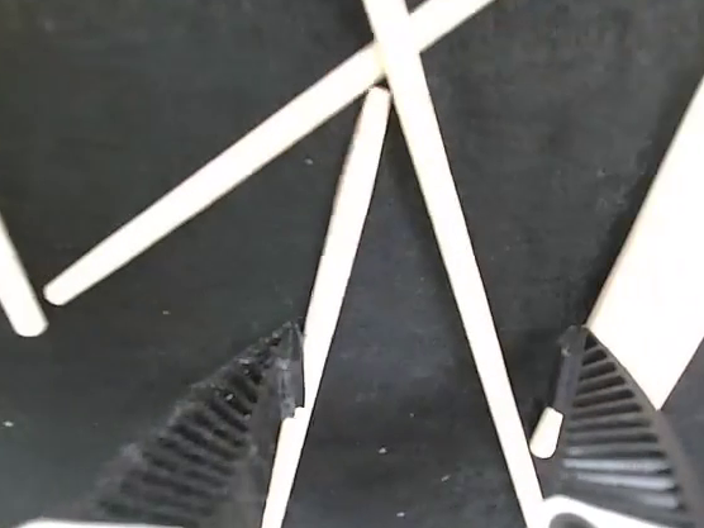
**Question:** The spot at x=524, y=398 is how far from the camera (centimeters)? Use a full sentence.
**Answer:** Along the camera's viewing axis, the spot at x=524, y=398 is 13.7 centimeters out.

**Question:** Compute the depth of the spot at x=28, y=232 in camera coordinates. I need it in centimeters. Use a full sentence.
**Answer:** From the viewpoint of this photo, the spot at x=28, y=232 is 11.7 centimeters away.

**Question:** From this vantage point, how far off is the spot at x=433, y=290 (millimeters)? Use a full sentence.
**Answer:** The camera is separated from the spot at x=433, y=290 by 125 millimeters.

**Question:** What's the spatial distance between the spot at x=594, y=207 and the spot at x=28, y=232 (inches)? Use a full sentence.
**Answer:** The distance of the spot at x=594, y=207 from the spot at x=28, y=232 is about 4.5 inches.

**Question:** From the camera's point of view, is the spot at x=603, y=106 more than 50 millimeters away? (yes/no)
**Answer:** Yes

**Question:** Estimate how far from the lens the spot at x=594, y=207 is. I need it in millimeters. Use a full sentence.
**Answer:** The spot at x=594, y=207 has a depth from the camera of 117 millimeters.

